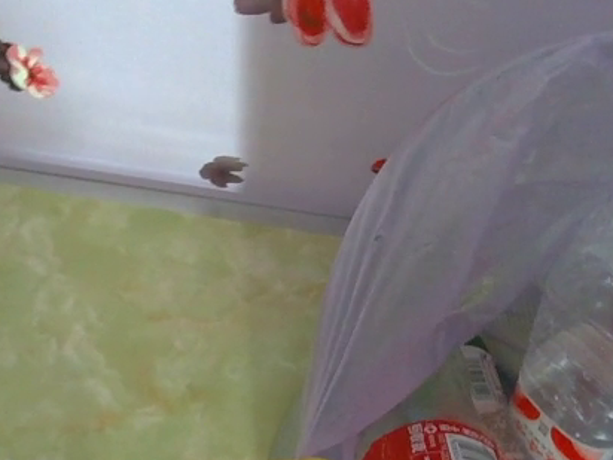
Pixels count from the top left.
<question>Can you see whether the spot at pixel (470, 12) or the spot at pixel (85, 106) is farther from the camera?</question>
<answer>the spot at pixel (85, 106)</answer>
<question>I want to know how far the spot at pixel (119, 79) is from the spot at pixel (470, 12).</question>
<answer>7.9 inches</answer>
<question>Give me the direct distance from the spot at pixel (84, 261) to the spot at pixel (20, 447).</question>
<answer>5.0 inches</answer>
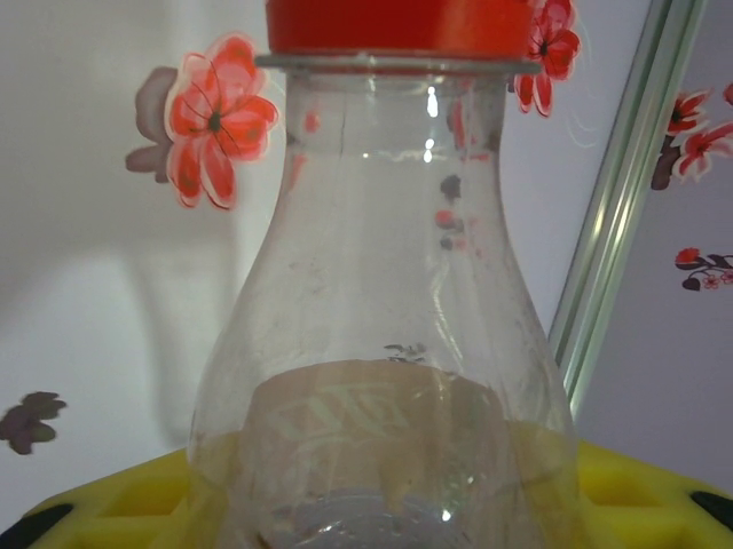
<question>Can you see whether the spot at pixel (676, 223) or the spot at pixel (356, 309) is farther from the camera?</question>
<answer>the spot at pixel (676, 223)</answer>
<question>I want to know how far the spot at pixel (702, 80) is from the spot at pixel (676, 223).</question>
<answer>5.5 inches</answer>
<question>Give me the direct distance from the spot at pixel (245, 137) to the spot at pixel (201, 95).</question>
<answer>1.5 inches</answer>
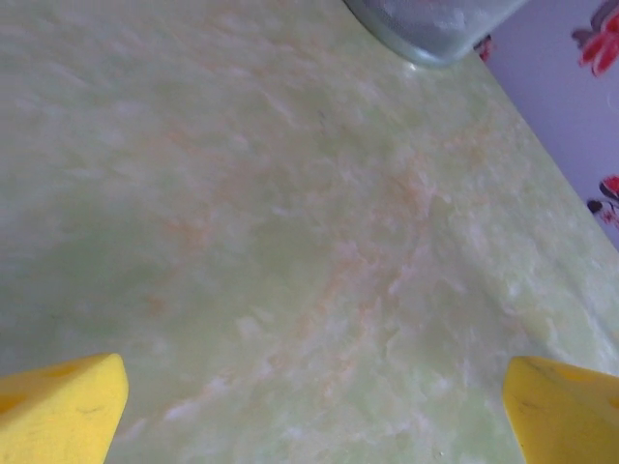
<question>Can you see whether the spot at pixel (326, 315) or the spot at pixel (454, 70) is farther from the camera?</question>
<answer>the spot at pixel (454, 70)</answer>
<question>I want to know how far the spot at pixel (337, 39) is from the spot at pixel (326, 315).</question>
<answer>11.8 inches</answer>
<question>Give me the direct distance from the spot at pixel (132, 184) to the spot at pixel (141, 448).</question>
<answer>5.8 inches</answer>
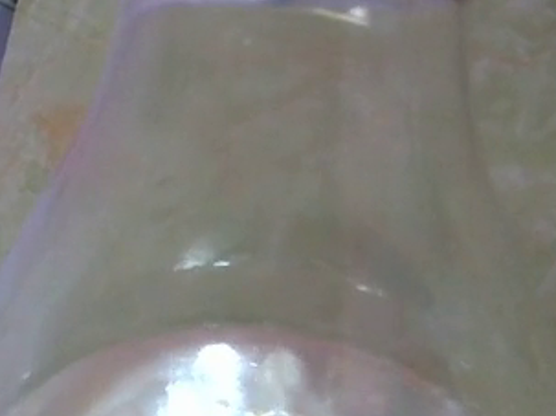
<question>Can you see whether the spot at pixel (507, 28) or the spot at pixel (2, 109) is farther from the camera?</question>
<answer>the spot at pixel (2, 109)</answer>
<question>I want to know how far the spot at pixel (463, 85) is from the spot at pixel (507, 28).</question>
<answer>1.2 inches</answer>
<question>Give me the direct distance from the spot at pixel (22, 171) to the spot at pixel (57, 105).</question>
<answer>2.5 inches</answer>
